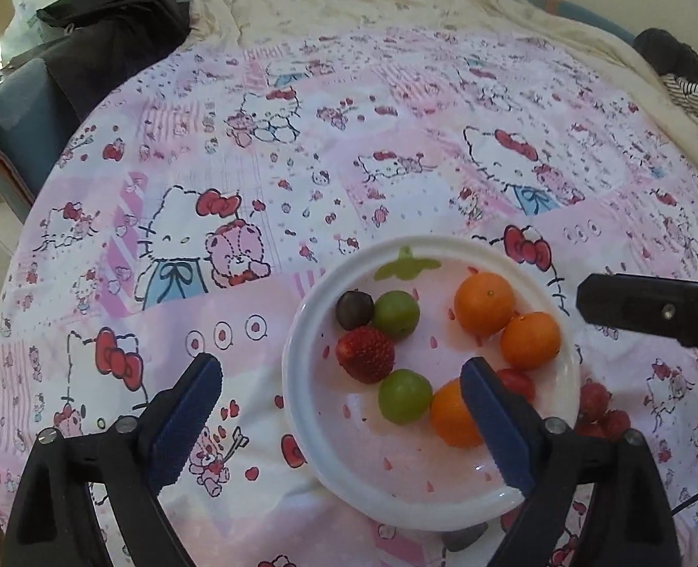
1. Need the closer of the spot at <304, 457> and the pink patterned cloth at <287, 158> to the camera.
the spot at <304, 457>
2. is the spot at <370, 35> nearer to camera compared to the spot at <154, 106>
no
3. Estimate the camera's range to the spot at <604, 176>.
283 mm
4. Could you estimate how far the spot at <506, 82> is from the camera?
403 mm
